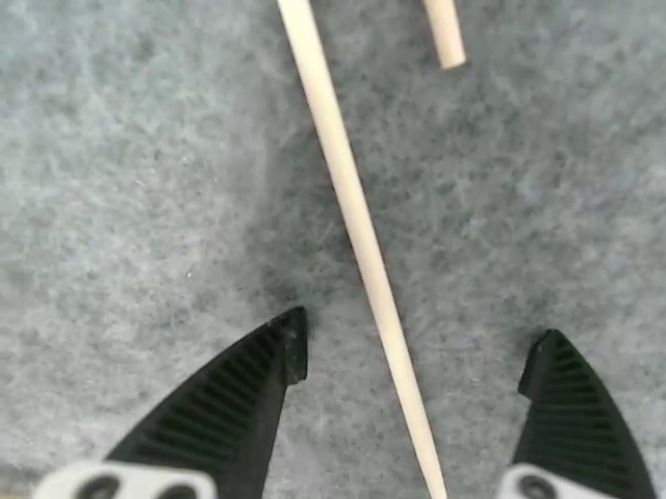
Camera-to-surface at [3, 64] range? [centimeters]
Roughly 10.1 centimetres.
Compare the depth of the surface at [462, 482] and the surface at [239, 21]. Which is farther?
The surface at [462, 482].
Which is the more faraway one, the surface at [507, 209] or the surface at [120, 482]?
The surface at [507, 209].
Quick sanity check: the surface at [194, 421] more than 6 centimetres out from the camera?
Yes.
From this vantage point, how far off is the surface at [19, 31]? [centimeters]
Roughly 9.9 centimetres.
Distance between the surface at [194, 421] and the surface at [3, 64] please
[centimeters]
Roughly 8.7 centimetres.
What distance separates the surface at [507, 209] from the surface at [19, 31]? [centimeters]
Roughly 11.2 centimetres.
